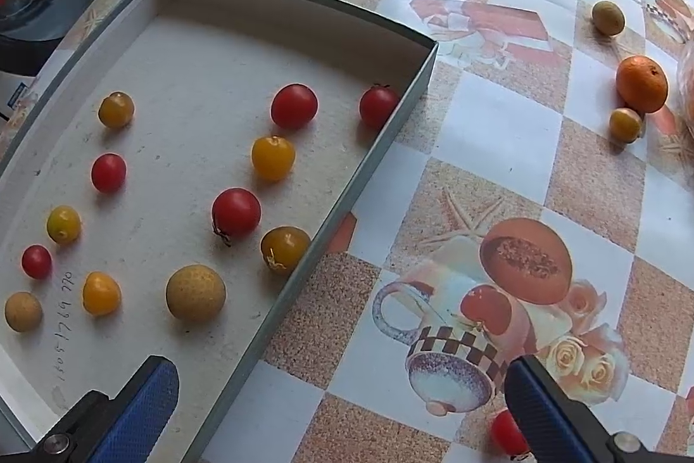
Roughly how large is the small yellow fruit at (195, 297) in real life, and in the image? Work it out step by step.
True span ≈ 2.5 cm
Edges: (195, 264), (195, 322)
Apparent span = 322 − 264 = 58 px
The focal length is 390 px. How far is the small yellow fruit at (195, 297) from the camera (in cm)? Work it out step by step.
Distance = focal length × true span / apparent span = 390 × 2.5 / 58 = 16.8 cm
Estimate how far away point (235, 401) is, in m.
0.175
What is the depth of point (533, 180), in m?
0.187
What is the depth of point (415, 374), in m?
0.173
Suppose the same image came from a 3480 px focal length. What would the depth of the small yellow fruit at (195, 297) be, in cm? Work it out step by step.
Distance = focal length × true span / apparent span = 3480 × 2.5 / 58 = 150.0 cm
